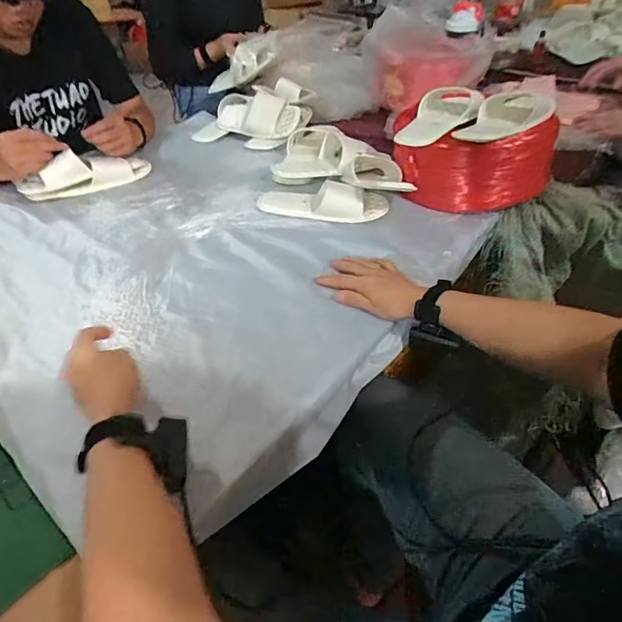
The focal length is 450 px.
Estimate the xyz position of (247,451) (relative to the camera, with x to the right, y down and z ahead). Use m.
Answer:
(-0.072, 0.159, 0.503)

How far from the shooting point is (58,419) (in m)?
0.515

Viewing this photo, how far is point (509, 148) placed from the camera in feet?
2.373

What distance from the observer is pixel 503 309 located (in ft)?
1.750

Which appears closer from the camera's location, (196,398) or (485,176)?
(196,398)

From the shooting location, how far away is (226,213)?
0.840 metres

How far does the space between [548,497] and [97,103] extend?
4.760 ft

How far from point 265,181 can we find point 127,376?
598mm

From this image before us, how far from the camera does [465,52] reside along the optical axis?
1128 mm

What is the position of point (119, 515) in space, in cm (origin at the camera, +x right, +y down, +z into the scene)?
(-14.7, 15.7, 34.2)

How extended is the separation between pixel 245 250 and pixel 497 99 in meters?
0.511

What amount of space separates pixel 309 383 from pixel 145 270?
344 mm

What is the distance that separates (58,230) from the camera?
2.809 feet

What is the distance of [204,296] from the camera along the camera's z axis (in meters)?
0.681

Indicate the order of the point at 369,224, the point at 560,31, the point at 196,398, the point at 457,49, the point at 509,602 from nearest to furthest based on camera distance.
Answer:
the point at 509,602 → the point at 196,398 → the point at 369,224 → the point at 457,49 → the point at 560,31

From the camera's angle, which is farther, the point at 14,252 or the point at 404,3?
the point at 404,3

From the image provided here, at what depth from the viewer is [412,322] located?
609 mm

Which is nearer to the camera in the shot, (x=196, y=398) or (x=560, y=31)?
(x=196, y=398)

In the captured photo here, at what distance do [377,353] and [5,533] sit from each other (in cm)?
46.6

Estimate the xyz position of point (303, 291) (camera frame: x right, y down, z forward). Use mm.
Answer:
(-11, -30, 677)

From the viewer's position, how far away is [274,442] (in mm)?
516

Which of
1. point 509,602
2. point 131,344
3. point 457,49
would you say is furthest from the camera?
point 457,49

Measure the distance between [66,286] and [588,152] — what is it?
1.067 m
